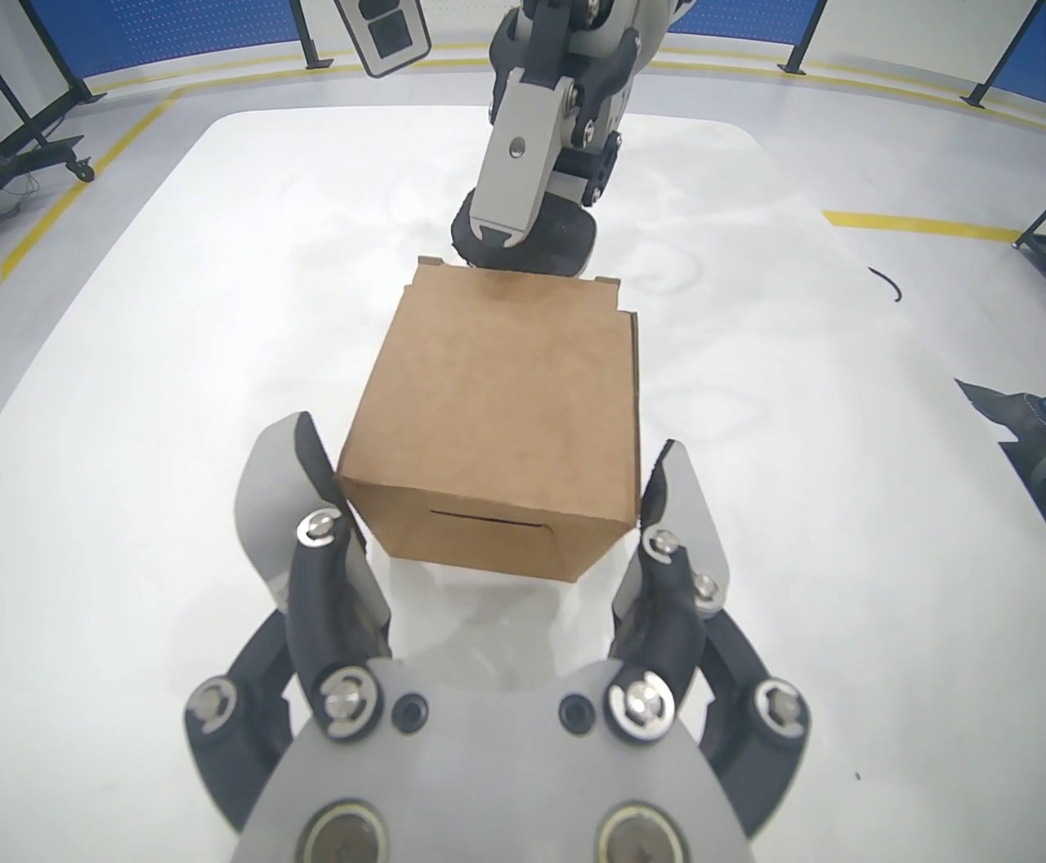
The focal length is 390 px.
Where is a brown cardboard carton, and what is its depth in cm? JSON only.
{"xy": [492, 448], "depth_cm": 10.3}
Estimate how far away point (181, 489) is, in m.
0.181
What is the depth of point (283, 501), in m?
0.085
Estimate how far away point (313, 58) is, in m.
2.124
